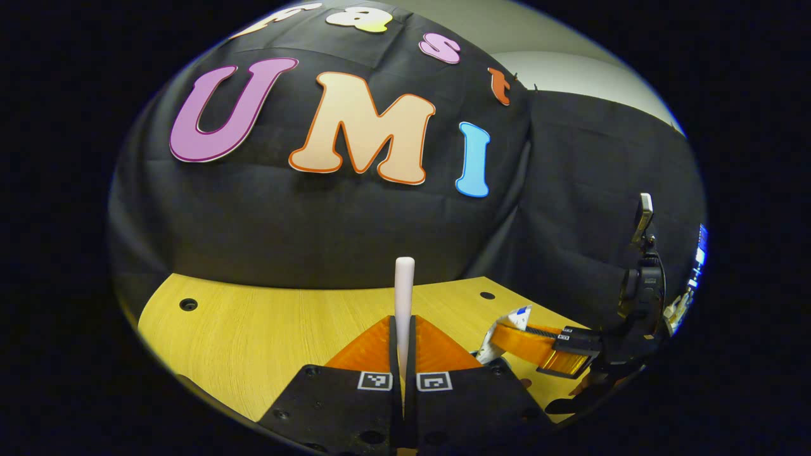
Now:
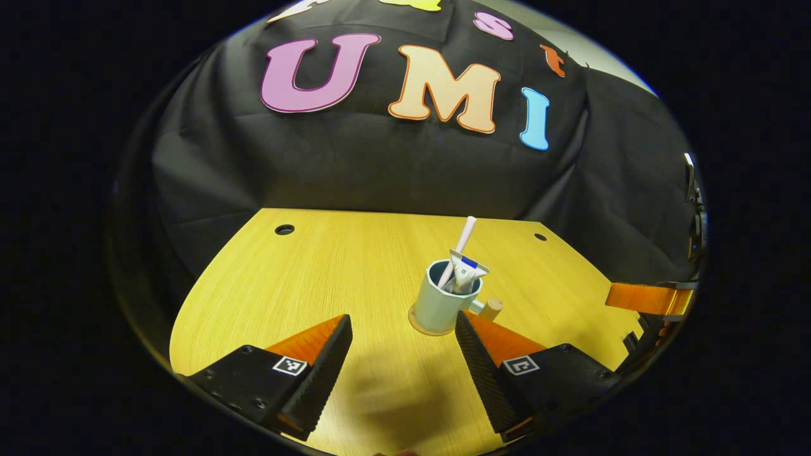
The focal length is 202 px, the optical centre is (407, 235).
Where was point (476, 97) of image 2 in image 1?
[403, 138]
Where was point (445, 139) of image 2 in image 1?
[362, 196]
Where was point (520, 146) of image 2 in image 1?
[456, 196]
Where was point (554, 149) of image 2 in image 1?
[495, 193]
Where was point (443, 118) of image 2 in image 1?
[359, 168]
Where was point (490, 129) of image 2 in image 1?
[419, 179]
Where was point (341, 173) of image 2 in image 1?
[239, 242]
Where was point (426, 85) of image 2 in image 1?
[340, 124]
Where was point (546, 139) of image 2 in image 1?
[486, 183]
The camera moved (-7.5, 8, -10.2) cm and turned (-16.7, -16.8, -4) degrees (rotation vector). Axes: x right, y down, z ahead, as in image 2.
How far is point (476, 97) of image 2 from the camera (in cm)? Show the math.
Match in image 1: (403, 138)
Lens distortion: too large to triangulate
Estimated depth ≈ 44.7 cm
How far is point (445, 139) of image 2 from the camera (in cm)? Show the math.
Match in image 1: (362, 196)
Lens distortion: too large to triangulate
Estimated depth ≈ 52.3 cm
